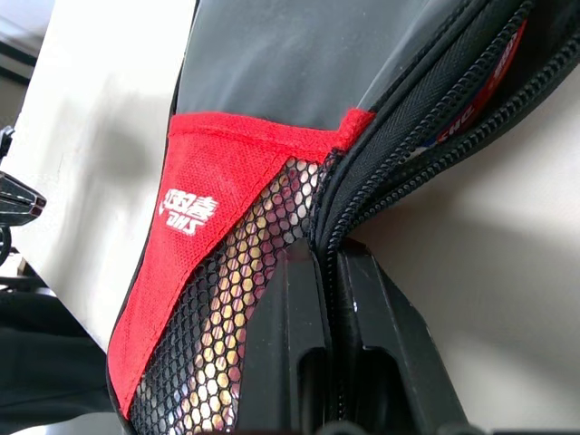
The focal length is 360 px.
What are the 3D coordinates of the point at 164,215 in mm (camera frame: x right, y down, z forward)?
(-48, -1, 141)

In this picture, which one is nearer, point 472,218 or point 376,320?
point 376,320

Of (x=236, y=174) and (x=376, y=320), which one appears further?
(x=236, y=174)

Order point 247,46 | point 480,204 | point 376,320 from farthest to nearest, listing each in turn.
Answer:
point 247,46 → point 480,204 → point 376,320

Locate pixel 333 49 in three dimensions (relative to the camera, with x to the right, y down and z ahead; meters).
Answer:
(0.015, -0.054, 0.115)

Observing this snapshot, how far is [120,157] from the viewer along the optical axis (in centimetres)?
29.1

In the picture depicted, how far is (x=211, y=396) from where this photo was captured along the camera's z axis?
10.2 centimetres

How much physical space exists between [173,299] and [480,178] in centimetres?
10.3

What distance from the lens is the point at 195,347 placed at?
112 mm

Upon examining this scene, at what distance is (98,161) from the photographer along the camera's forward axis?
0.32m

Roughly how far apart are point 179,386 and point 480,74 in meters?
0.12

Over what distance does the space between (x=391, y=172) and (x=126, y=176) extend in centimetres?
24.7

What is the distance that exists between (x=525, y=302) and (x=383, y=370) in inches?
1.86

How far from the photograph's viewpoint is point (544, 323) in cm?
8.2

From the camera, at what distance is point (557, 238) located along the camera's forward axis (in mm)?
83

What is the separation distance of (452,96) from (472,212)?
0.04 metres

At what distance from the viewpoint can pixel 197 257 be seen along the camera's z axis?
12.0cm

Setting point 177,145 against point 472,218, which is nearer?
point 472,218

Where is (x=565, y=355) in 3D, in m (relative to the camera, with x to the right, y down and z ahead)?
(0.063, 0.031, 0.079)

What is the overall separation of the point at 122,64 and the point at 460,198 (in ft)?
1.08

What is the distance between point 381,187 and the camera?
8.6cm

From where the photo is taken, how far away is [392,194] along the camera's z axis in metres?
0.09

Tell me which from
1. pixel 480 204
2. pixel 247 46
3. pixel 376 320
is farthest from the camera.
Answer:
pixel 247 46
